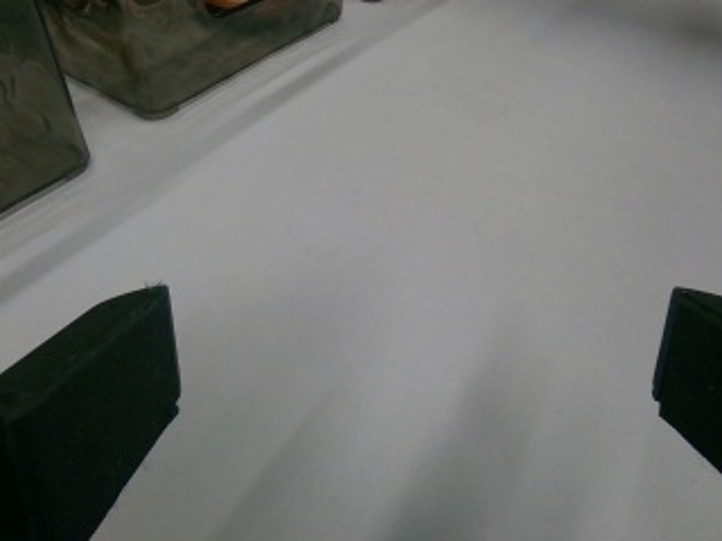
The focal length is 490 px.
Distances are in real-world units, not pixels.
- How much is the distance from the point at (502, 479) to the point at (43, 116)? No need to be exact. Spell it out.
- nineteen centimetres
- From the camera, how far is the point at (623, 197)? No need to be exact. Spell it out.
- twenty-two centimetres
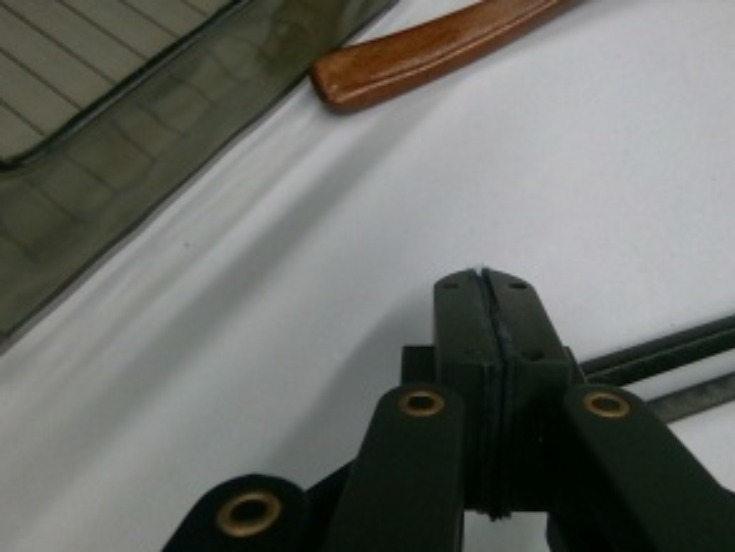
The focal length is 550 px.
- How much is the distance from the point at (420, 48) to the point at (640, 352)? No need to be exact. Spell it out.
- nine centimetres
- From the camera, how far is the point at (312, 194)? No need to be exact. Spell it out.
- fourteen centimetres
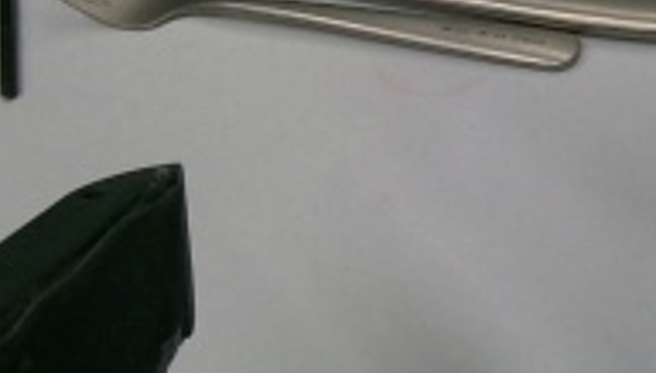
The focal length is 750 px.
- How much is the distance from the point at (148, 1) to the point at (445, 1)? No need to be exact. Spell it out.
- ten centimetres
- From the camera, how far is the point at (449, 241)? No need to be exact. Spell it out.
- seventeen centimetres
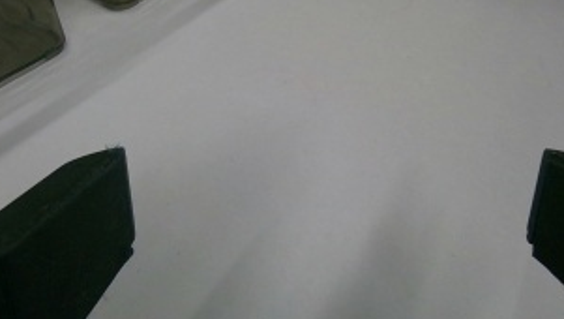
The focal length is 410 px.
- How much is the distance from the point at (362, 81) to the point at (506, 286)? No need to be exact. Spell it out.
- eleven centimetres
- From the camera, how far is the point at (362, 81)? No need to be exact. Spell it out.
- twenty centimetres
